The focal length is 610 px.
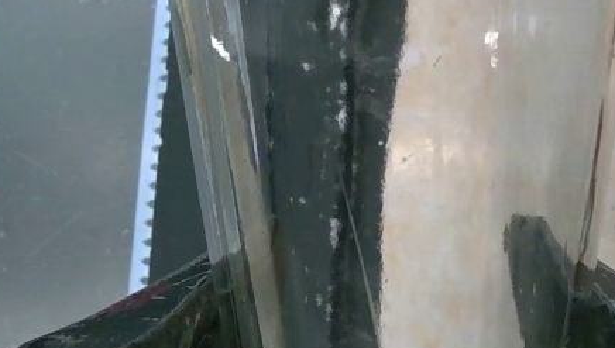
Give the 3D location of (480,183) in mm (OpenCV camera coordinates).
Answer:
(90, 5, 308)

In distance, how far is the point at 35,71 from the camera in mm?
425

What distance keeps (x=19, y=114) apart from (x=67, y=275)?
110 mm

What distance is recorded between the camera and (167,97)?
384 millimetres

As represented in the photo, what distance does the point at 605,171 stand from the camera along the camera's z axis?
0.926ft

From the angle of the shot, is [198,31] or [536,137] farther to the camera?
[198,31]

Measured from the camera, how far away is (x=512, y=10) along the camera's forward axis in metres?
0.31

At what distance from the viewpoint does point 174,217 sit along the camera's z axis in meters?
0.37

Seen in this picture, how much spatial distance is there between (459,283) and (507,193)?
5.3cm

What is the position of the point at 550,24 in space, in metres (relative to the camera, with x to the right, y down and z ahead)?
(0.126, -0.078, 0.299)

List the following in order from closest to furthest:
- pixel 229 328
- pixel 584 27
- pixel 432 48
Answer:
1. pixel 229 328
2. pixel 584 27
3. pixel 432 48

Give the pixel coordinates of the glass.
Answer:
(415, 59)

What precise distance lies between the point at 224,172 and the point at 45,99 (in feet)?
0.45

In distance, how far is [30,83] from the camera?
1.399 ft

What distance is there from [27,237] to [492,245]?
0.29 meters

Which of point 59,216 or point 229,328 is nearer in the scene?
point 229,328

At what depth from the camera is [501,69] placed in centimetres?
30.8

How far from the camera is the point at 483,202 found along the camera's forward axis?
12.06 inches
